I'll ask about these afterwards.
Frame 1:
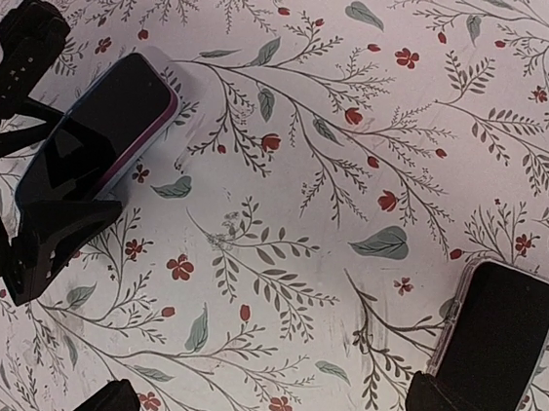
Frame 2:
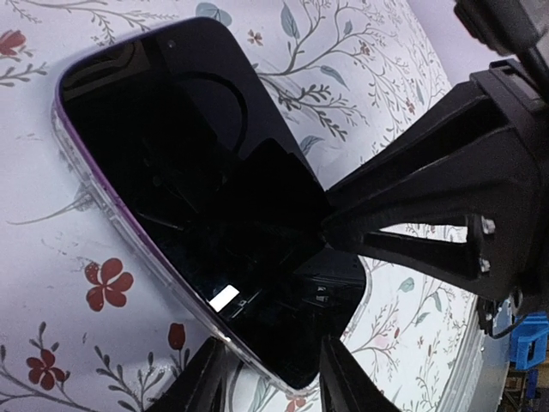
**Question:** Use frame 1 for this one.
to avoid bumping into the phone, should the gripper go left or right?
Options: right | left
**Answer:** right

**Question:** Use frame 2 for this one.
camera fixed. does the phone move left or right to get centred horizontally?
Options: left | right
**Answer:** right

